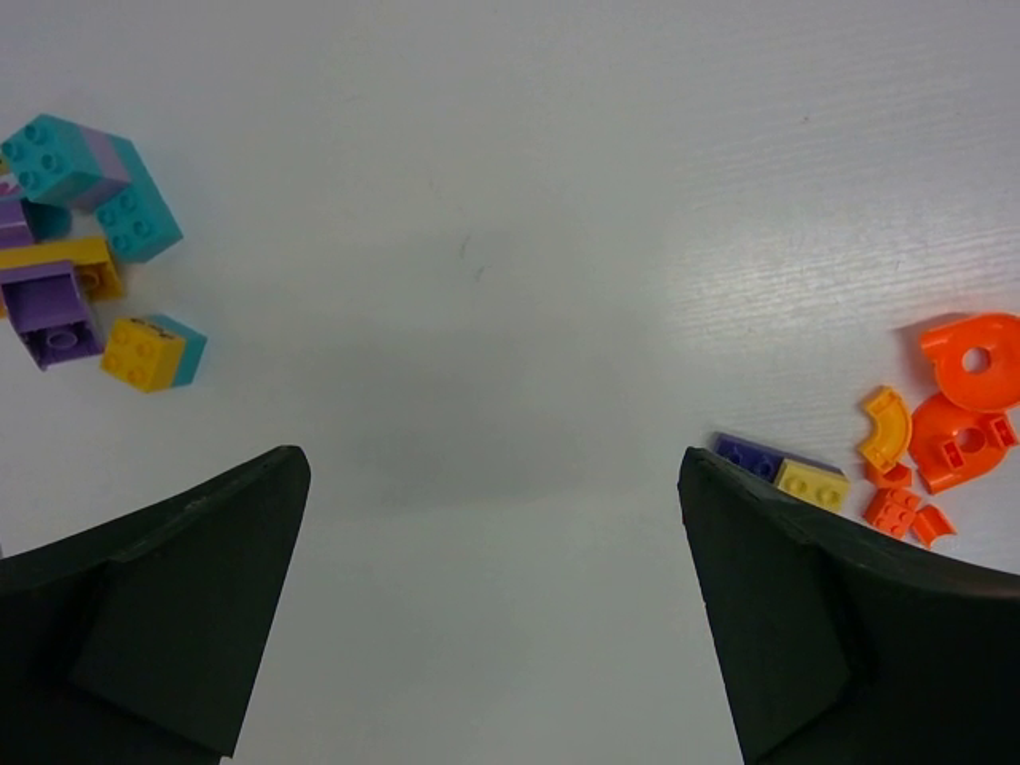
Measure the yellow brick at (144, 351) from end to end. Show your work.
True size ≈ 3.4 cm
Edge pixels: (129, 383), (156, 327)
Apparent size = √((156 − 129)² + (383 − 327)²) = 62 px
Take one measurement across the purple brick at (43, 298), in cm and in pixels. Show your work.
True size ≈ 5.3 cm
Edge pixels: (31, 266), (66, 358)
Apparent size = √((66 − 31)² + (358 − 266)²) = 98 px
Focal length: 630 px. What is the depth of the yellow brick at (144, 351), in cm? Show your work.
Distance = focal length × true size / apparent size = 630 × 3.4 / 62 = 34.5 cm
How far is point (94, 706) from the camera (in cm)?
7.6
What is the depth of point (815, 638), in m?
0.083
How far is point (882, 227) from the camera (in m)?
0.298
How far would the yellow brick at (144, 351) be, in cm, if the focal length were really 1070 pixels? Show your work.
Distance = focal length × true size / apparent size = 1070 × 3.4 / 62 = 58.7 cm
